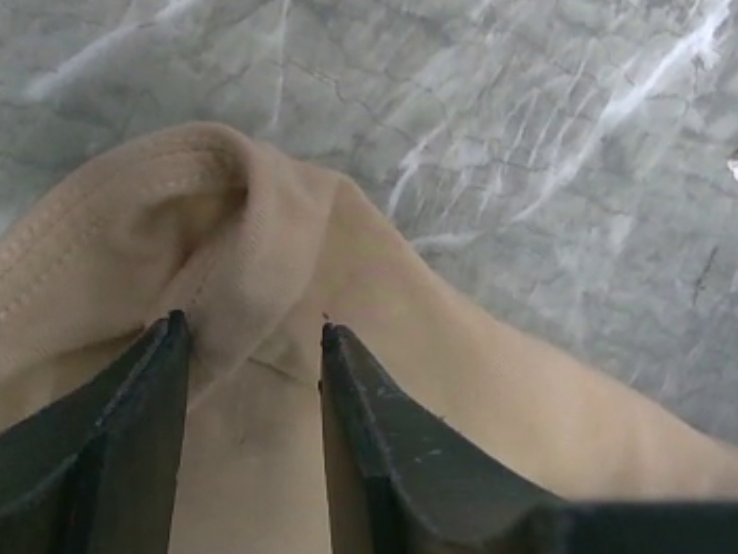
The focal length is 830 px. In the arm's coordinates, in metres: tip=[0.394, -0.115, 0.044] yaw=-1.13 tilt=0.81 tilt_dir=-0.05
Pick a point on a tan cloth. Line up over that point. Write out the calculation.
Tan cloth: at (196, 219)
Going straight down, the gripper lands at: (230, 324)
Error right in the image ≈ -0.004 m
Error up in the image ≈ 0.020 m
Image right, in the arm's axes = (cos(yaw), sin(yaw)) = (cos(-1.13), sin(-1.13)) = (0.427, -0.904)
Image up, in the arm's axes = (-sin(yaw), cos(yaw)) = (0.904, 0.427)
Move = error right · image right + error up · image up = -0.004 · (0.427, -0.904) + 0.020 · (0.904, 0.427) = (0.016, 0.012) m
Goal = tip + move = (0.394, -0.115) + (0.016, 0.012) = (0.410, -0.103) m
Length of the move = √(0.016² + 0.012²) = 0.02000 m
Lined up to begin with (within 0.02 m)? 0.02000 ≥ 0.02, so no
